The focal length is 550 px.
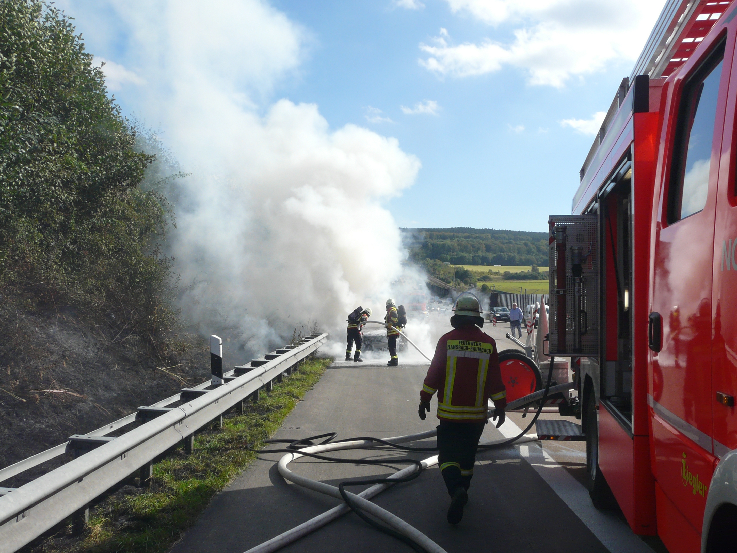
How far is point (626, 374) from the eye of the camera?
4504 mm

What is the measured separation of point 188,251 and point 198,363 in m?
10.6

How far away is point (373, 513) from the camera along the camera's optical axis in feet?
13.8

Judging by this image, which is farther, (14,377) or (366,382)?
(366,382)

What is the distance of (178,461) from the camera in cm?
558

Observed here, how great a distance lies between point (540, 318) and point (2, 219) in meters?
11.0

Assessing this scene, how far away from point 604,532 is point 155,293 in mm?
12308

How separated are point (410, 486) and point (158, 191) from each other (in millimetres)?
21644

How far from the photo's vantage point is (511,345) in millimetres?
21434

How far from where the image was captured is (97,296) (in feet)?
40.2

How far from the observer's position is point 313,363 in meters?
14.3

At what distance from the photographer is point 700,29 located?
3470 mm

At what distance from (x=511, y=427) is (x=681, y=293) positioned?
5.55 metres

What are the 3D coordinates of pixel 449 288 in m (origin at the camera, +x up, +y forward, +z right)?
(-1.44, 65.53, 9.60)

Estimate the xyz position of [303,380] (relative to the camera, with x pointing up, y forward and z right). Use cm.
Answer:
(-217, 1153, -135)

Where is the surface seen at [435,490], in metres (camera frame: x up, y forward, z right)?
(-2.01, 5.12, 0.63)

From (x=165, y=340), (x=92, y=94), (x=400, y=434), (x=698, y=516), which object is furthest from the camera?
(x=92, y=94)

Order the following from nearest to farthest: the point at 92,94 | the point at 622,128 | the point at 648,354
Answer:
1. the point at 648,354
2. the point at 622,128
3. the point at 92,94

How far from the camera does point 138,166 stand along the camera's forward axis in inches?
601

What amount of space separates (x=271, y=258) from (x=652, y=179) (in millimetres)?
20798

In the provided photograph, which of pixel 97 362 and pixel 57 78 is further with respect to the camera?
pixel 57 78

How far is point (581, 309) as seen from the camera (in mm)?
4802

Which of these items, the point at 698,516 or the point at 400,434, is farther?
the point at 400,434
